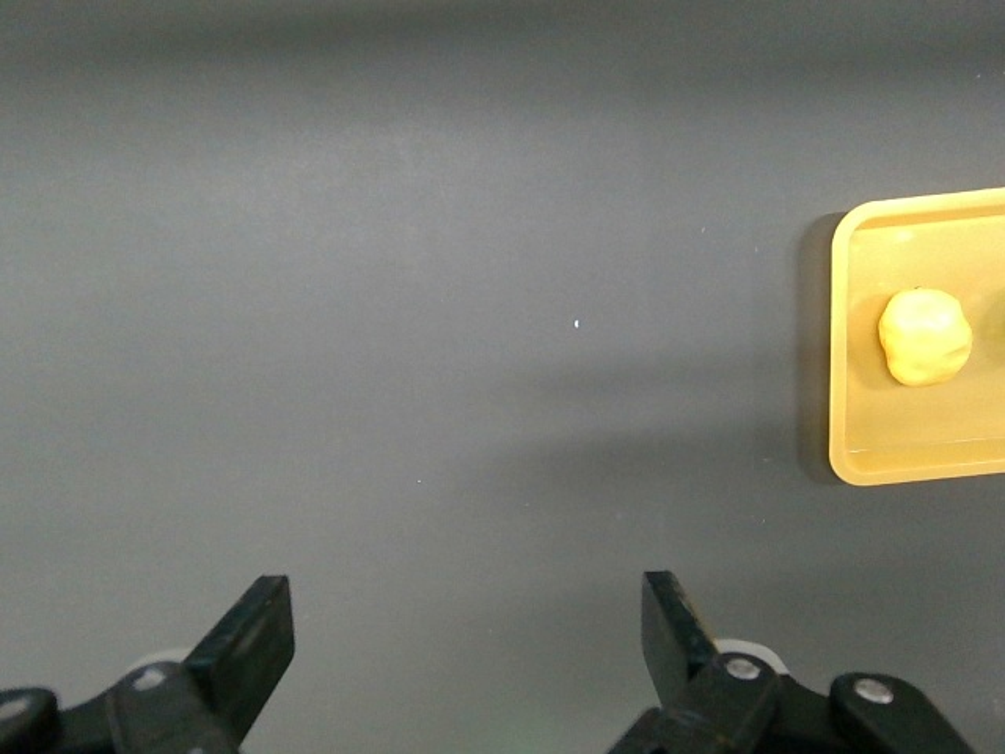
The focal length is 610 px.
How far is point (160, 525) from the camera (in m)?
0.615
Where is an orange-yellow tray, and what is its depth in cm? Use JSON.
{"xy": [895, 432], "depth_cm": 59.0}
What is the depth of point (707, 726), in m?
0.086
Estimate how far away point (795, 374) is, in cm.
58.1
